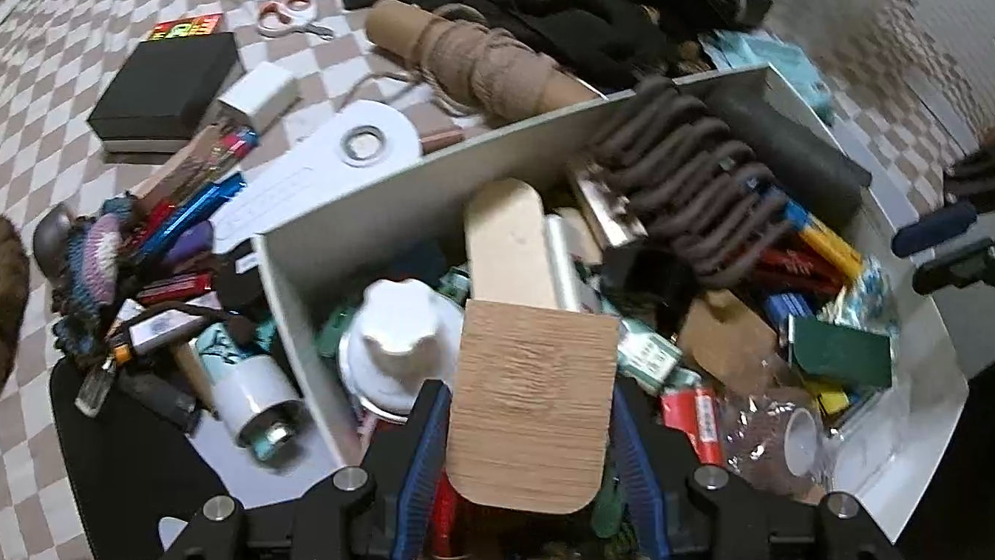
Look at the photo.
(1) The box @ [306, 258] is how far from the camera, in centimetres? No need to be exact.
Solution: 16 centimetres.
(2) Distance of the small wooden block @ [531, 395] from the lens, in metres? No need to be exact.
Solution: It's about 0.11 metres away.
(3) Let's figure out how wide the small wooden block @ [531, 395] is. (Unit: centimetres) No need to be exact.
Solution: Around 4 centimetres, I'd say.
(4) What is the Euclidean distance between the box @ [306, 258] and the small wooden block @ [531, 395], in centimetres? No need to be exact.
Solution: 10 centimetres or so.
